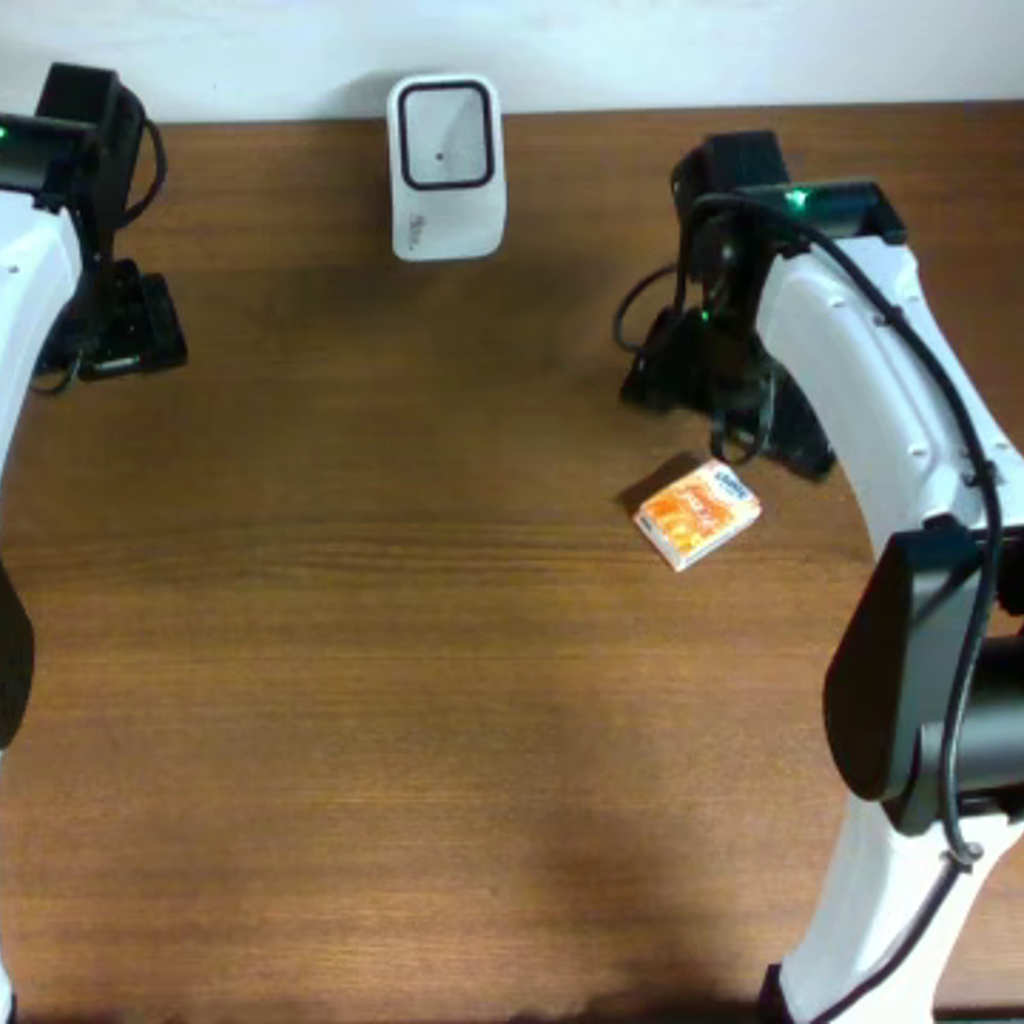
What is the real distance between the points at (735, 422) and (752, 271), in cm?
17.1
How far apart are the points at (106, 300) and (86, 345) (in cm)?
4.1
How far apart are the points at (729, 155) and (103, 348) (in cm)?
38.1
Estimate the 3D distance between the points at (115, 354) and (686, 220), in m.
0.348
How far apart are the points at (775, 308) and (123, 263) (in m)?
0.398
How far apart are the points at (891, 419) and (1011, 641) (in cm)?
10.4
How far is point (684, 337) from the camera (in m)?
0.821
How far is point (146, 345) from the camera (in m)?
0.802
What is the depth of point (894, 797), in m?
0.525
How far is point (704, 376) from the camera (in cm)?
77.8
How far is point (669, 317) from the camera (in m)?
0.850
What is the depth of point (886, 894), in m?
0.582
